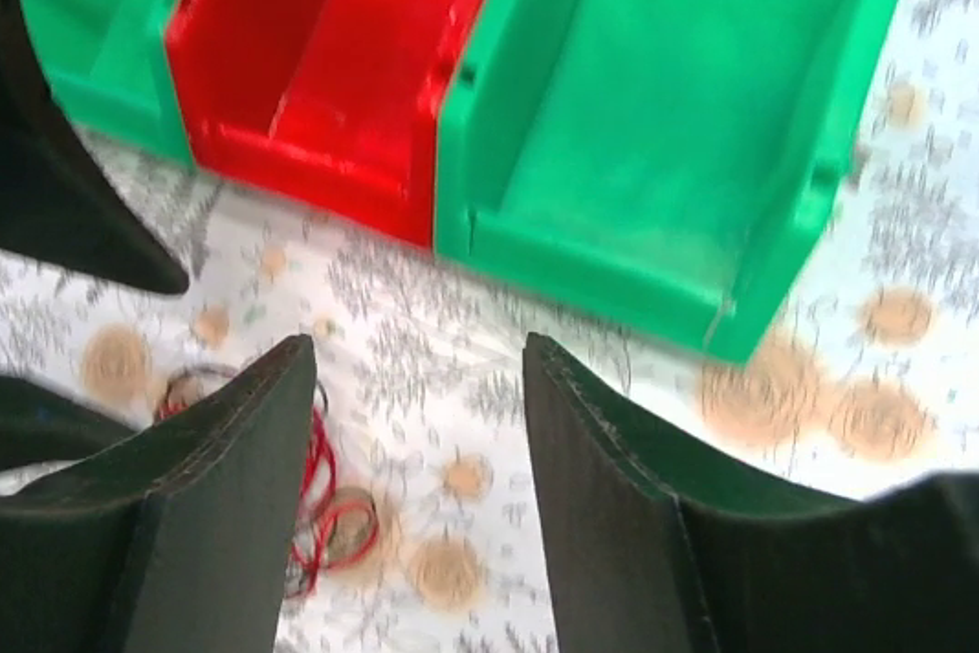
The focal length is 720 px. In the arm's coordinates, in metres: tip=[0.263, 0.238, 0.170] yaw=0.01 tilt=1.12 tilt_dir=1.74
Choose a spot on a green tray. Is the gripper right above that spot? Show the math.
Green tray: pixel (649, 120)
Where the gripper would land: (536, 390)
Offset right in the image ≈ 0.051 m
Offset up in the image ≈ 0.109 m
Image right, in the arm's axes = (cos(yaw), sin(yaw)) = (cos(0.01), sin(0.01)) = (1.000, 0.010)
Image up, in the arm's axes = (-sin(yaw), cos(yaw)) = (-0.010, 1.000)
Move = offset right * image right + offset up * image up = 0.051 * (1.000, 0.010) + 0.109 * (-0.010, 1.000) = (0.050, 0.110) m
Target = tip + move = (0.263, 0.238) + (0.050, 0.110) = (0.313, 0.348) m
Distance to move = sqrt(0.050^2 + 0.110^2) = 0.121 m
Lined up (within 0.02 m)? 0.121 >= 0.02, so no
